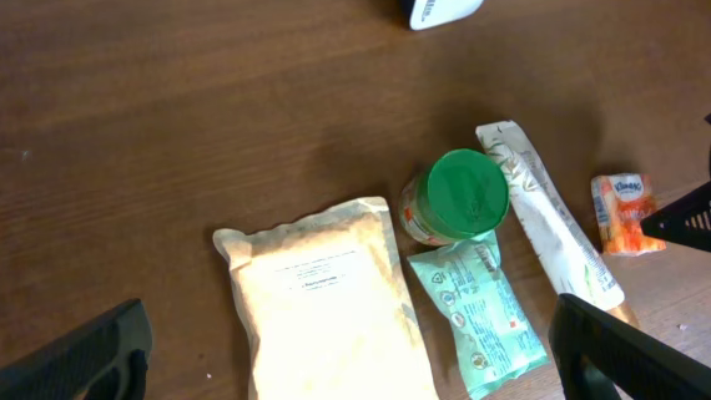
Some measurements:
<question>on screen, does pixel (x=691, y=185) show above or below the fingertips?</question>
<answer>above</answer>
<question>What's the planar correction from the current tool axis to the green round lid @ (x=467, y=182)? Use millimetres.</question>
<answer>86 right; 65 down</answer>
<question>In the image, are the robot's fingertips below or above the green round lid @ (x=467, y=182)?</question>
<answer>below</answer>
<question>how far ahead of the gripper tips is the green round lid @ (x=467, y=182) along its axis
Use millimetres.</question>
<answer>200</answer>
